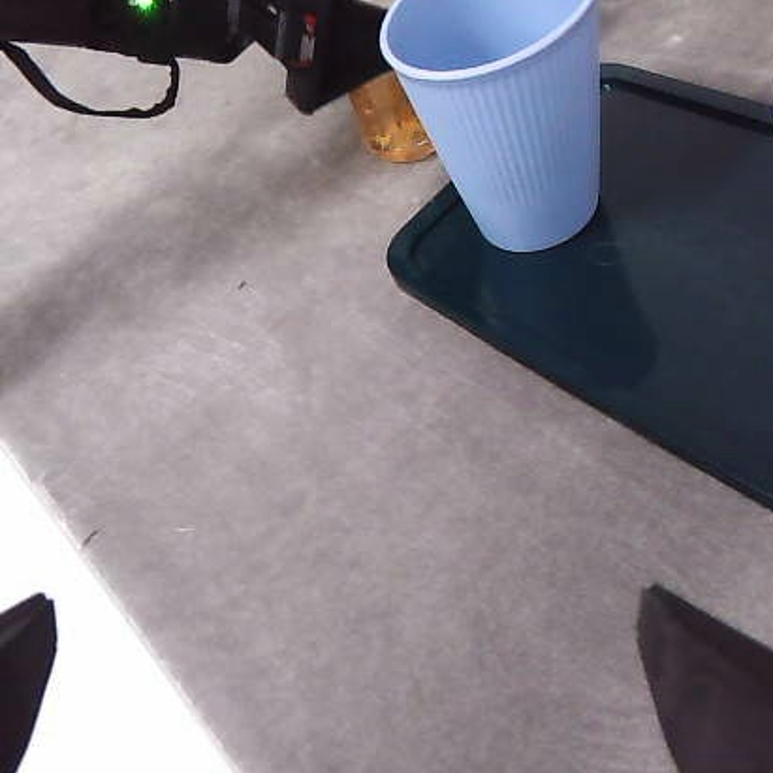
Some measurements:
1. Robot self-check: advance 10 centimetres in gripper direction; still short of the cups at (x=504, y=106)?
yep
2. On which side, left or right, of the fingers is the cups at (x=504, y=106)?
Right, as far as I can tell.
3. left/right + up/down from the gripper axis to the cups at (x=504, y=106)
Shift 58 millimetres right and 64 millimetres up.
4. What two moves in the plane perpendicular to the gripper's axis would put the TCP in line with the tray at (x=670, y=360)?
Move 125 millimetres right and 28 millimetres down.
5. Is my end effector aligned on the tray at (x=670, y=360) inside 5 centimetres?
nope
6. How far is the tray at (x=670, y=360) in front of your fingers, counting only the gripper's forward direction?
211 millimetres forward.
